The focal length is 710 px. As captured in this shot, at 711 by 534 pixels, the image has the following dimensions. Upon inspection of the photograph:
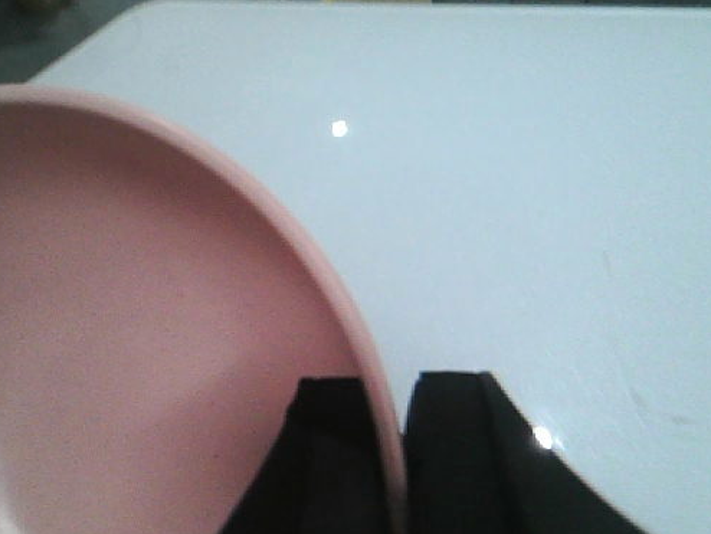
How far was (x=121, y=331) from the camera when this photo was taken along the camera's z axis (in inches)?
6.21

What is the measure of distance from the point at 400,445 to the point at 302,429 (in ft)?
0.048

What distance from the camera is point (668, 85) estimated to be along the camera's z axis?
0.505m

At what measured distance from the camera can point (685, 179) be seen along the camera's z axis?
17.16 inches

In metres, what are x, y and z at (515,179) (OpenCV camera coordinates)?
(0.108, -0.059, 0.473)

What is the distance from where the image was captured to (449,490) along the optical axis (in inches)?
3.66

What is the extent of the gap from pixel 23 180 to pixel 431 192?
36.7 cm

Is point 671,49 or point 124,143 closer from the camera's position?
point 124,143

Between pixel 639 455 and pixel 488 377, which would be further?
pixel 639 455

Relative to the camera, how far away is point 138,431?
0.529 ft

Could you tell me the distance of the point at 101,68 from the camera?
719 mm

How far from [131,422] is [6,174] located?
6.0 cm

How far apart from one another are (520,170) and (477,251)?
0.262 feet

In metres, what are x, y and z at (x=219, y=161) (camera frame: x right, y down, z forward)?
(-0.023, -0.017, 0.118)

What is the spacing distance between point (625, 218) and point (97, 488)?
13.88 inches

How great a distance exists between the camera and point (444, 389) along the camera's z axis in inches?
4.49

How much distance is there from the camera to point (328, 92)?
0.602 m

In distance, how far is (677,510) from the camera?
0.995ft

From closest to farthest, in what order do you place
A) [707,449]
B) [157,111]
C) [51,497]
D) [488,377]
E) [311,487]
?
1. [311,487]
2. [488,377]
3. [51,497]
4. [707,449]
5. [157,111]

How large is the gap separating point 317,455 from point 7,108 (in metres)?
0.077

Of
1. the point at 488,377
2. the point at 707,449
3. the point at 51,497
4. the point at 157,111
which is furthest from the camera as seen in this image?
the point at 157,111

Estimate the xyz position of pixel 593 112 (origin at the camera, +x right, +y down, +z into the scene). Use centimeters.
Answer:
(17.2, -11.1, 50.3)

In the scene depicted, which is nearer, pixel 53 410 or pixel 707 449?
pixel 53 410
